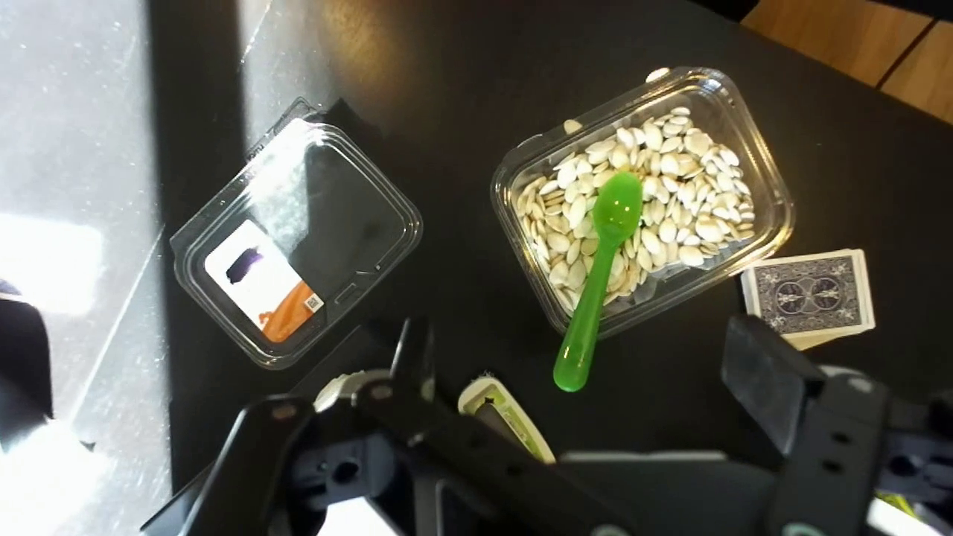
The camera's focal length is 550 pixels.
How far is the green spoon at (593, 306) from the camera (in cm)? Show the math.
Actual span ≈ 15.7 cm
Endpoints: (573, 391), (626, 172)
Span in pixels = √((626 − 573)² + (391 − 172)²) = 225 px
Distance from the camera = focal length × actual span ÷ span in pixels = 550 × 15.7 ÷ 225 = 38.4 cm
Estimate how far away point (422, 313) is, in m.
0.438
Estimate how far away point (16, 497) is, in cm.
43.7
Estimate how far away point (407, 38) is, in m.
0.441
